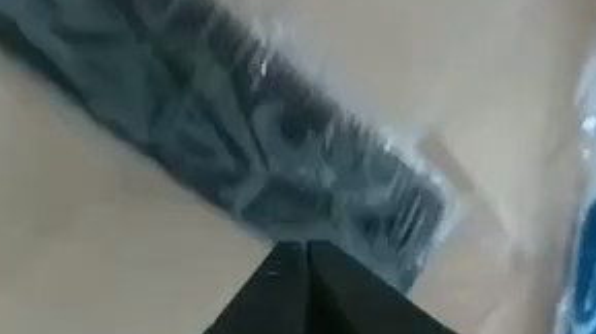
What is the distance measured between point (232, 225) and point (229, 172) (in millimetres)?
10

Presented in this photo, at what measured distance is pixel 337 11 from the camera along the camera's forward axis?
12.9 centimetres

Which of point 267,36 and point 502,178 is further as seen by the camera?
point 502,178

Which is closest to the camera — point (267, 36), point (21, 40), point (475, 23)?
point (21, 40)

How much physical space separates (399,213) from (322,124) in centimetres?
2.7

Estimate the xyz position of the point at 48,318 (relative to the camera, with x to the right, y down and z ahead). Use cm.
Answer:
(-4.2, 2.6, 11.0)

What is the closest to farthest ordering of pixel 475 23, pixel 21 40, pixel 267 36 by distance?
pixel 21 40
pixel 267 36
pixel 475 23

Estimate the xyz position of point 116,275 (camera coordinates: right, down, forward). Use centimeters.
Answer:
(-3.2, 1.9, 11.5)

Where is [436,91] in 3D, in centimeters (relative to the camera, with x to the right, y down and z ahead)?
(2.9, -1.6, 14.3)

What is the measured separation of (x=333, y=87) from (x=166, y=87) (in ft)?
0.111

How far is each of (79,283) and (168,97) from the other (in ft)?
0.116

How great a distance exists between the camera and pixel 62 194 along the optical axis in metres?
0.109

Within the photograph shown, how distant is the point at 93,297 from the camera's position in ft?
0.373

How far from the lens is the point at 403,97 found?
0.458 feet

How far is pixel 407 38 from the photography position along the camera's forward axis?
138 mm

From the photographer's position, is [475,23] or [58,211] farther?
[475,23]

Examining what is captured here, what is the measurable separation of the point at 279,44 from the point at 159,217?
3.9 cm

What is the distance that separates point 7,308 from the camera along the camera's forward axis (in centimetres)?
10.7

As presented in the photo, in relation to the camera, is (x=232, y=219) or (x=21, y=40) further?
(x=232, y=219)

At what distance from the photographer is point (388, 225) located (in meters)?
0.142

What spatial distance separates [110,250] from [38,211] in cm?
1.4

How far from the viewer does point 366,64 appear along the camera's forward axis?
0.134 metres

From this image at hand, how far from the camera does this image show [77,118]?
0.354 ft
